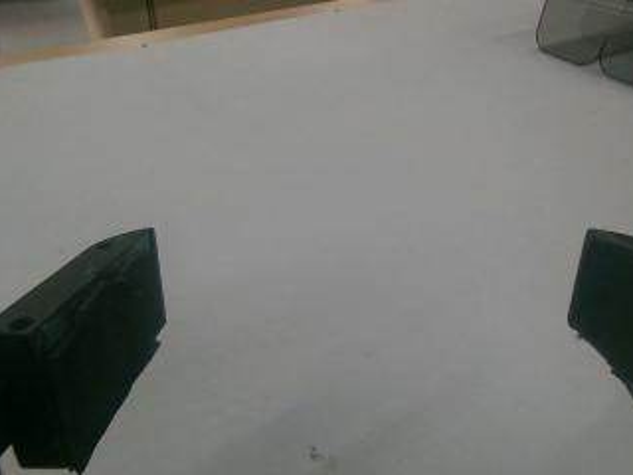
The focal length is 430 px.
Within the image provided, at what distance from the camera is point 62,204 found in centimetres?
20.4

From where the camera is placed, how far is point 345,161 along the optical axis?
236mm

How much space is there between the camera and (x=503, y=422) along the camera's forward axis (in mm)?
128

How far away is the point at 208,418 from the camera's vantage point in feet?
0.420

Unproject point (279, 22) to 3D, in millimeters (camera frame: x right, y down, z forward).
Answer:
(-37, -214, 426)

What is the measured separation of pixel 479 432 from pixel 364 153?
160 millimetres

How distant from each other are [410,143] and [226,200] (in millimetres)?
114

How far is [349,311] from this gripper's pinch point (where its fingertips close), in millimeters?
54

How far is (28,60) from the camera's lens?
1.218ft

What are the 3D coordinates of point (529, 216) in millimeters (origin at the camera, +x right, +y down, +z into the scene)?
(101, -10, 203)

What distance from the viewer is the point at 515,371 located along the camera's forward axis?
0.142 m

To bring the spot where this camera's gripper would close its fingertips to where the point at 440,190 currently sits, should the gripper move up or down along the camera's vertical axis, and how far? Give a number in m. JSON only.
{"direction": "up", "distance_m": 0.026}

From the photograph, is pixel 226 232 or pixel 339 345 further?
pixel 226 232

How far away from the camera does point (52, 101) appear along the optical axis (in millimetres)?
289

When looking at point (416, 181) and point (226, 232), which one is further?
point (416, 181)

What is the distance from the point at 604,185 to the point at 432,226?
10.4 centimetres

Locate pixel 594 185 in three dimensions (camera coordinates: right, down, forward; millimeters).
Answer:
(145, -27, 222)

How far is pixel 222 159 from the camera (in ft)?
0.777

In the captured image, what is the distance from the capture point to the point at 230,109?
0.927 ft

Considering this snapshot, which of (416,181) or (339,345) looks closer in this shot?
(339,345)

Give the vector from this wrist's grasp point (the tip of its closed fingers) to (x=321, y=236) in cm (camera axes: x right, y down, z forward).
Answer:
(-0.9, -0.2, 7.8)

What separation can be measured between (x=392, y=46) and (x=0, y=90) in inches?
12.08

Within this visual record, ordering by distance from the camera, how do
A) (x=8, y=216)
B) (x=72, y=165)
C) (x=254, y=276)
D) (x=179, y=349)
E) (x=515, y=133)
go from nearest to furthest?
(x=179, y=349)
(x=254, y=276)
(x=8, y=216)
(x=72, y=165)
(x=515, y=133)

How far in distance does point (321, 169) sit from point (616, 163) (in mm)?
166

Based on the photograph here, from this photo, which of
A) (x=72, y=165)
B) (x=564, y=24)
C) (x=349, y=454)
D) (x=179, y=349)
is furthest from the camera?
(x=564, y=24)

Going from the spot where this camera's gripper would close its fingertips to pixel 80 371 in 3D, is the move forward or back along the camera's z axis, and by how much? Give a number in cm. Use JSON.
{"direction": "back", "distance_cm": 4.7}

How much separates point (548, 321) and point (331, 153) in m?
0.140
